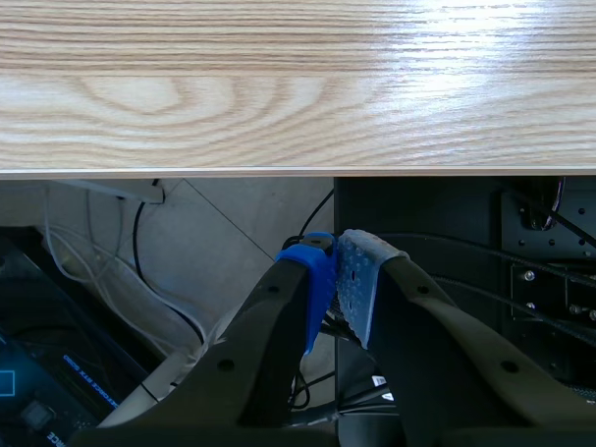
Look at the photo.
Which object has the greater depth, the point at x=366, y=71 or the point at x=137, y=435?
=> The point at x=366, y=71.
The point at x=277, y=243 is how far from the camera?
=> 860 mm.
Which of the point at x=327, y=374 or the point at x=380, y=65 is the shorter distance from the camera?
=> The point at x=380, y=65.
